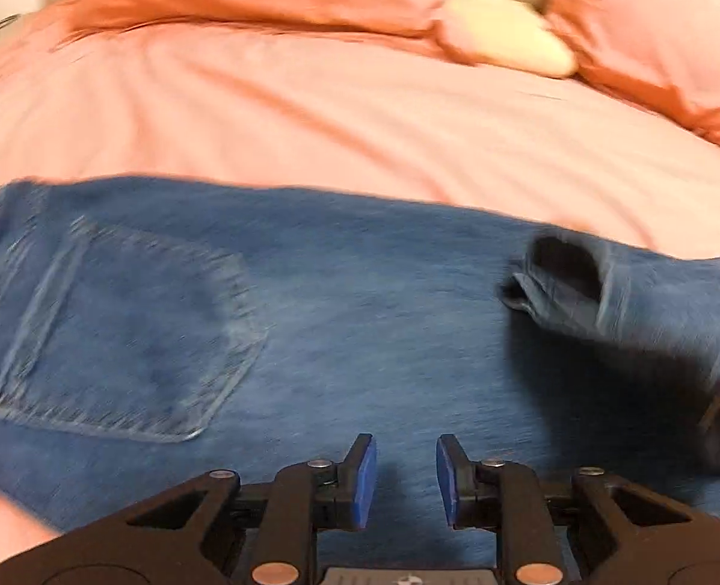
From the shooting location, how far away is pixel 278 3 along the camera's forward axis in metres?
0.523

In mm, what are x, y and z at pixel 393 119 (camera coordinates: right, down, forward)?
(27, -160, 392)

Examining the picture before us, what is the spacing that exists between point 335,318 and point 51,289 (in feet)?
0.533

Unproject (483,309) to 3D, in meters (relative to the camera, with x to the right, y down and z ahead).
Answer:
(0.068, 0.009, 0.241)

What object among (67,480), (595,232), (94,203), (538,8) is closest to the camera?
(67,480)

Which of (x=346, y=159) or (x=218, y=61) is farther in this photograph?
(x=218, y=61)

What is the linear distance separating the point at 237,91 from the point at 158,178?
0.598ft

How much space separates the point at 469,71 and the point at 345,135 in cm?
26.1

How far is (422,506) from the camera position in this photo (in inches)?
6.26

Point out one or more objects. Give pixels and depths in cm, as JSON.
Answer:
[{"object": "bed", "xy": [347, 116], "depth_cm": 38.7}, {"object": "jeans", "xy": [347, 321], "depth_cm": 22.6}]

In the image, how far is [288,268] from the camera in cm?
24.0

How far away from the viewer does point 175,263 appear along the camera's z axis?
0.230 m

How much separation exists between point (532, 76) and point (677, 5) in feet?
1.102

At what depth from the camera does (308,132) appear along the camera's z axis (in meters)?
0.361

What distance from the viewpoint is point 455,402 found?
203 mm

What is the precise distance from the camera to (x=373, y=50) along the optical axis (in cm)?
52.0

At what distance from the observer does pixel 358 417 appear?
0.193 meters

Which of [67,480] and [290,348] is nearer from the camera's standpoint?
[67,480]
